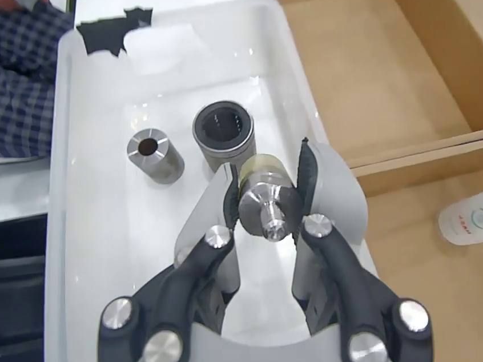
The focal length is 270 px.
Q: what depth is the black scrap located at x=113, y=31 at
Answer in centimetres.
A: Around 23.8 cm.
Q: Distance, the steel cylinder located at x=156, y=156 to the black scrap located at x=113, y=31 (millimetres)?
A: Around 118 mm, point to point.
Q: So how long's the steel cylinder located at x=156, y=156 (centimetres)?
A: It's 5.8 cm long.
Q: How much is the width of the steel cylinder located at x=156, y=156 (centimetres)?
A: About 3.6 cm.
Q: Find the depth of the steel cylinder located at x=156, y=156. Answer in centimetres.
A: It's about 24.0 cm away.
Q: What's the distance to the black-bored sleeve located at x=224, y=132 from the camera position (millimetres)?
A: Depth: 264 mm.
